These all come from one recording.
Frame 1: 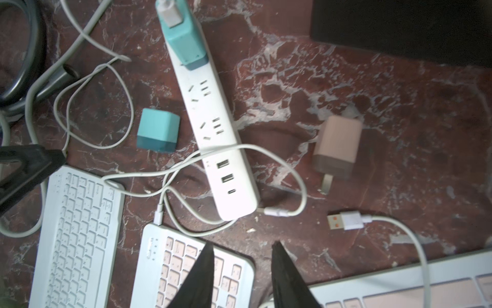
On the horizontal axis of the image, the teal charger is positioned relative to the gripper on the left.
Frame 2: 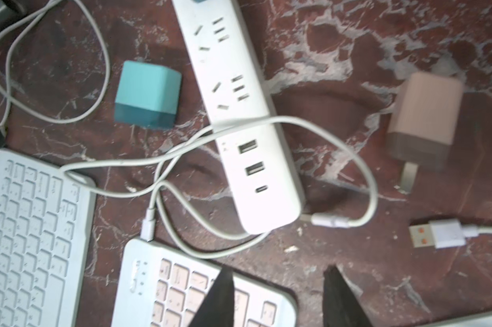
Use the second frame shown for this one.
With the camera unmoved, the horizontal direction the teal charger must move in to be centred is right.
